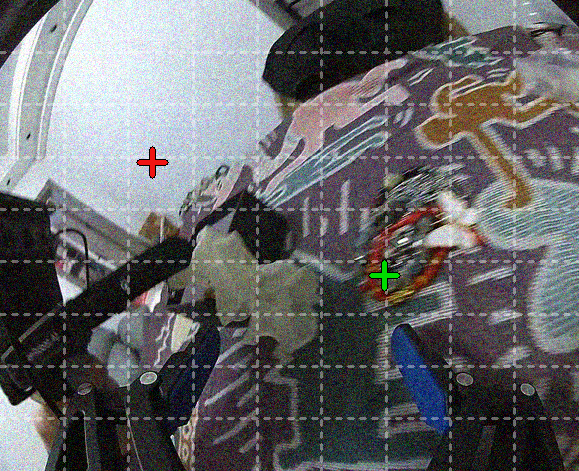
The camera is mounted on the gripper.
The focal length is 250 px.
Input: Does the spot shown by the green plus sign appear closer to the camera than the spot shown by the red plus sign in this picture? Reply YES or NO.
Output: YES
